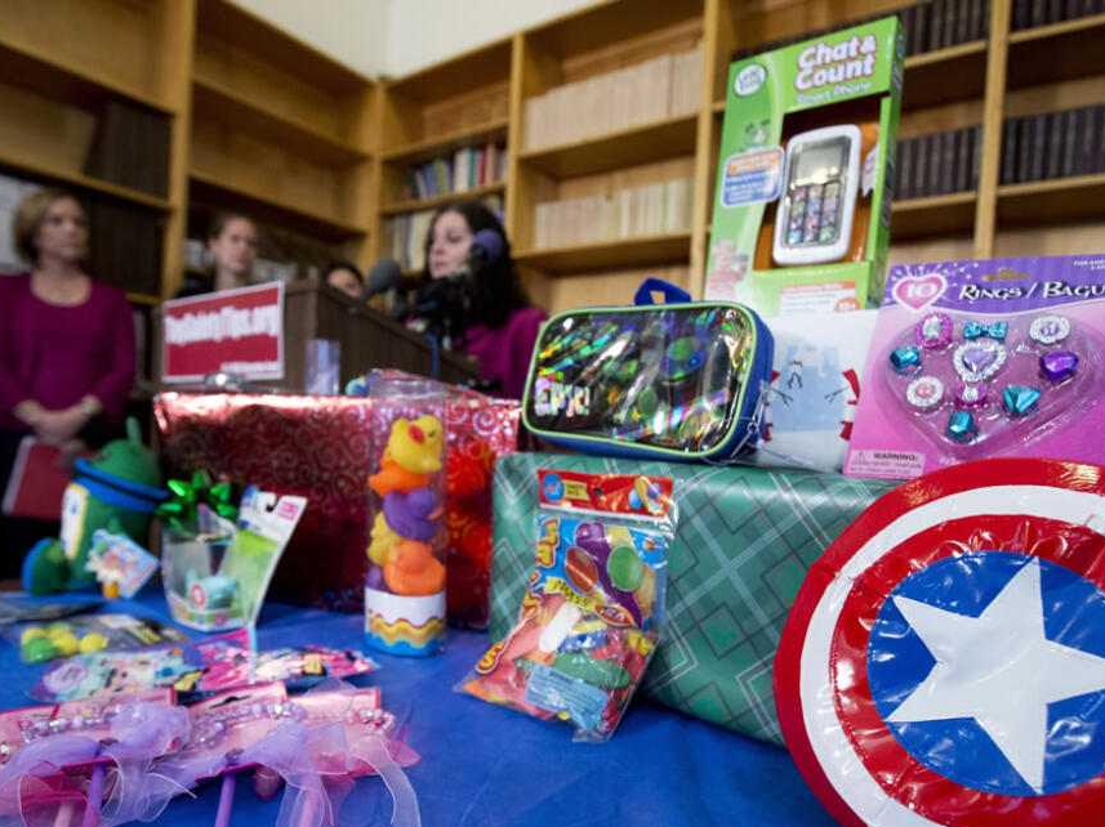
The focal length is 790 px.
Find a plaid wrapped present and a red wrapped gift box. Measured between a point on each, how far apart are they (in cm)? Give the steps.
Plaid wrapped present: pixel (704, 570), depth ≈ 52.1 cm
Red wrapped gift box: pixel (337, 482), depth ≈ 73.6 cm
Offset in the image plane ≈ 29.9 cm
Depth offset = 73.6 - 52.1 = 21.5 cm
Total distance = sqrt(offset in the image plane^2 + depth offset^2) = sqrt(29.9^2 + 21.5^2) = 36.8 cm
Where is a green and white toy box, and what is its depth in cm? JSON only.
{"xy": [809, 173], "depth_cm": 66.6}
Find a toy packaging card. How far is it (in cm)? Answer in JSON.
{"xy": [1002, 362], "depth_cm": 48.9}
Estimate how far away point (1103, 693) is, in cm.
34.8
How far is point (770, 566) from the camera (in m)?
0.494
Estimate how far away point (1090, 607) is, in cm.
35.9
